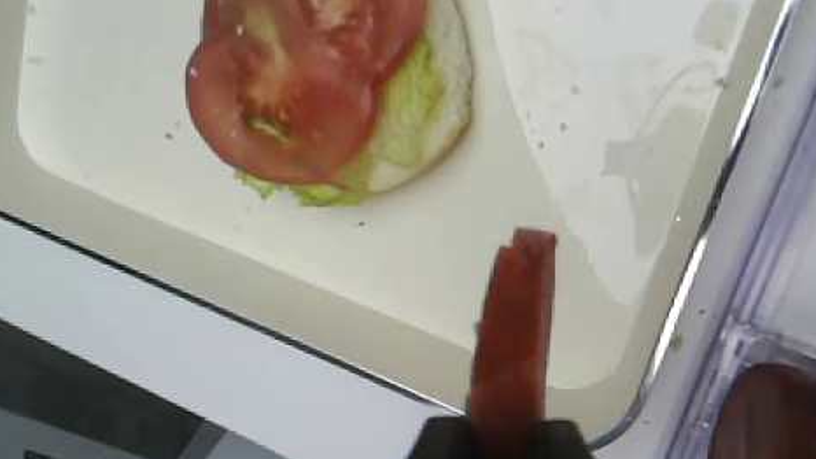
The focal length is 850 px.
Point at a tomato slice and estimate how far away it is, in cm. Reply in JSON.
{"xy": [282, 118], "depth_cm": 24.9}
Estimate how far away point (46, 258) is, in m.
0.323
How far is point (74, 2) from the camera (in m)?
0.289
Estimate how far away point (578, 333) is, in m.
0.262
